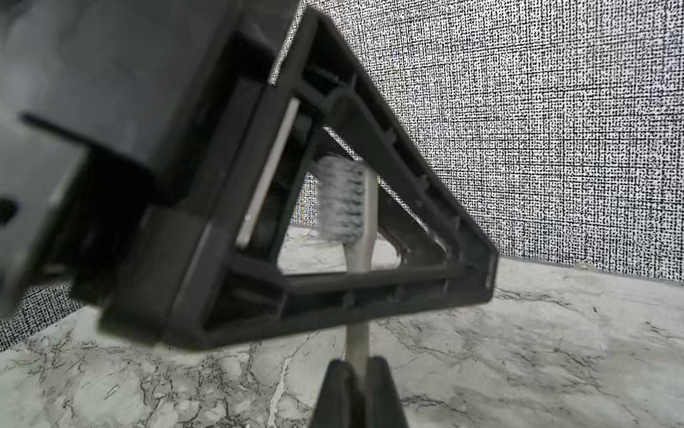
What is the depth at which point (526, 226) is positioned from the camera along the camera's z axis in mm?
476

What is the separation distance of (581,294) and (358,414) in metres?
0.41

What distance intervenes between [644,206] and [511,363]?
21.7cm

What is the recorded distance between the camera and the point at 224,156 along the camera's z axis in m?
0.08

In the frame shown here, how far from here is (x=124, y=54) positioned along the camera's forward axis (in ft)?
0.21

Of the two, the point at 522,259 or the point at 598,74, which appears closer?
the point at 598,74

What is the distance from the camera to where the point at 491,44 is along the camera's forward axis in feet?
1.42

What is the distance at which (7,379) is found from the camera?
1.560 ft

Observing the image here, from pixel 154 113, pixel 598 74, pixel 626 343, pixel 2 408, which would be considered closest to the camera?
pixel 154 113

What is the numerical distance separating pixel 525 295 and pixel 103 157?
1.471ft

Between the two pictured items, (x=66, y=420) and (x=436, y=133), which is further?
(x=436, y=133)

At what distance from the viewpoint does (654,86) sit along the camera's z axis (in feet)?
1.17

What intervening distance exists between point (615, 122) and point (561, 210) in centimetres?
10.8

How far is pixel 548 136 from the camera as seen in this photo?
43.0 centimetres

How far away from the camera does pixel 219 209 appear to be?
0.08 metres

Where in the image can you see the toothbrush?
(355,246)

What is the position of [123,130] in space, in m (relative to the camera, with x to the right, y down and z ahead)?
(-0.034, -0.013, 0.061)

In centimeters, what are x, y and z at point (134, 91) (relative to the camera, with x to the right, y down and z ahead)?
(-3.4, -1.9, 6.3)
